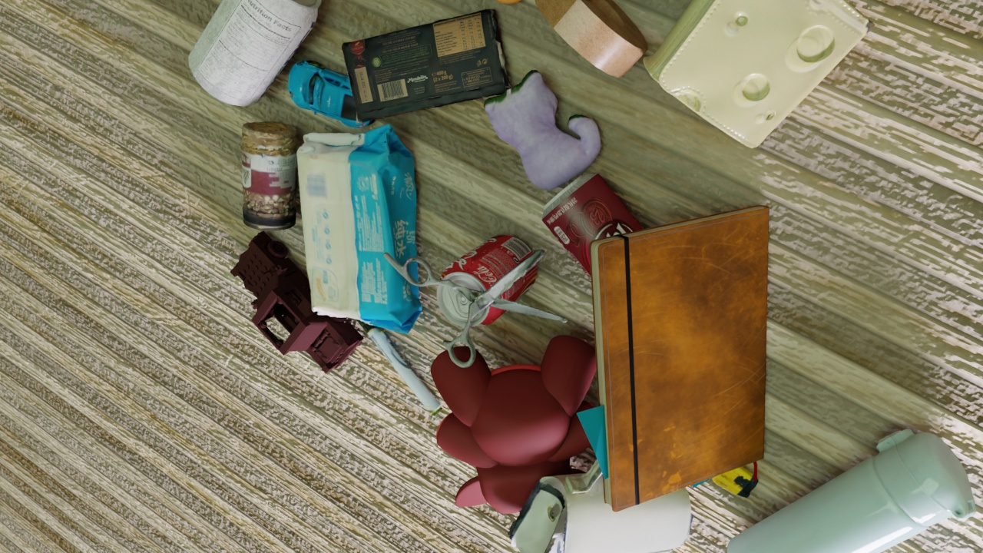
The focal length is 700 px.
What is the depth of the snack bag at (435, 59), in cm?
64.4
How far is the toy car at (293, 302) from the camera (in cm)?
79.4
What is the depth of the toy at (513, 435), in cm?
68.0
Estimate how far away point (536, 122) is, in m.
0.600
